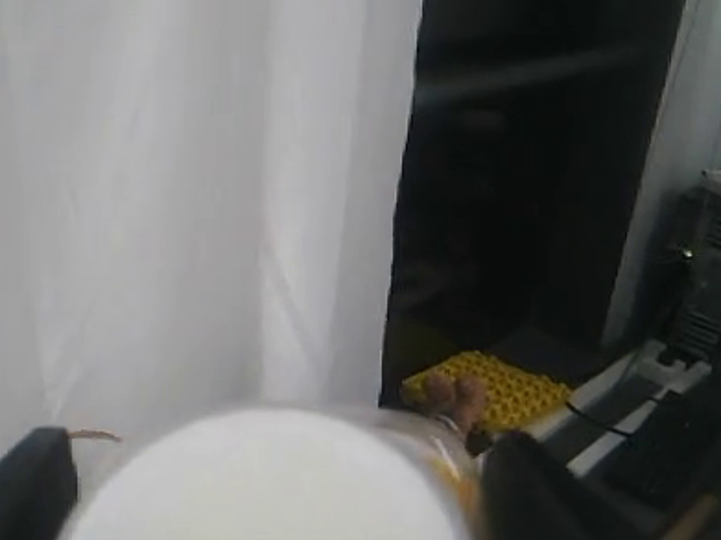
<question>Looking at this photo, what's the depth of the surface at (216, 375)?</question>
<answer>Looks like 87.4 centimetres.</answer>
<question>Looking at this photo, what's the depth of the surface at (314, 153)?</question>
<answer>Looks like 86.8 centimetres.</answer>
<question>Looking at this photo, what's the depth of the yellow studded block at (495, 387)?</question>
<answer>Looks like 248.0 centimetres.</answer>
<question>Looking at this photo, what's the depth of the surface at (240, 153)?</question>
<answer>Looks like 79.9 centimetres.</answer>
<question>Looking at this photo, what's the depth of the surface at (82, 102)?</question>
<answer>Looks like 65.4 centimetres.</answer>
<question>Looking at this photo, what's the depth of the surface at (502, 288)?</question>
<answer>Looks like 307.3 centimetres.</answer>
